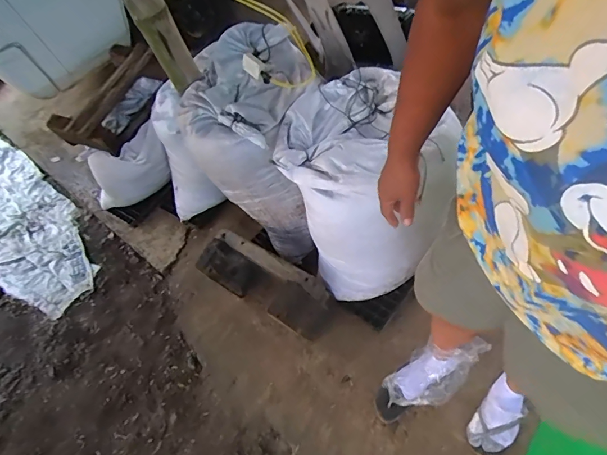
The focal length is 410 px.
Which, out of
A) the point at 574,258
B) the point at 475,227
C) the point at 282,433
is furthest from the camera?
the point at 282,433

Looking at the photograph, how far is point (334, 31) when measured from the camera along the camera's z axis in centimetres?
117.2

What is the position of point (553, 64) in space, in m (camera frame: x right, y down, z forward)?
(0.128, -0.083, 0.211)

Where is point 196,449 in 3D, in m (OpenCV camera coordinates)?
(-0.327, 0.682, 1.272)

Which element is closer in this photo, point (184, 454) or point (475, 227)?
point (475, 227)

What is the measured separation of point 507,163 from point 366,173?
2.154 ft

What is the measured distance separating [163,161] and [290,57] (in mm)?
731

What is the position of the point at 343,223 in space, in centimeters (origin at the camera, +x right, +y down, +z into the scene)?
(9.6, -1.0, 98.8)

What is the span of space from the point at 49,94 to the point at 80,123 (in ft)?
2.15

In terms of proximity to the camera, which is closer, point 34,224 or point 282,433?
point 282,433

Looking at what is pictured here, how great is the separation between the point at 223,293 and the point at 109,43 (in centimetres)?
114.9

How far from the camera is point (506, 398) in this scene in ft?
3.41

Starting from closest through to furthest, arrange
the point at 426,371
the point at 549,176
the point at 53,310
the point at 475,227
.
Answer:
the point at 549,176, the point at 475,227, the point at 426,371, the point at 53,310

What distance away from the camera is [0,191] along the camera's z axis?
6.690 ft

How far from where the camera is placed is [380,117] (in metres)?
1.02

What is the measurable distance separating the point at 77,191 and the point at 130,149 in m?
0.76

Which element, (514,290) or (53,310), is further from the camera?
(53,310)

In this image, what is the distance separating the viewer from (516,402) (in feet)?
3.38

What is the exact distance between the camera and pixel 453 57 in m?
0.41

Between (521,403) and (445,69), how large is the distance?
935 mm

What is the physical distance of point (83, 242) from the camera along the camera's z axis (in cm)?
187.7

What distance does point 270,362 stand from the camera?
1314 millimetres

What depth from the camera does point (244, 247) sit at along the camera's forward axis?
1259 millimetres
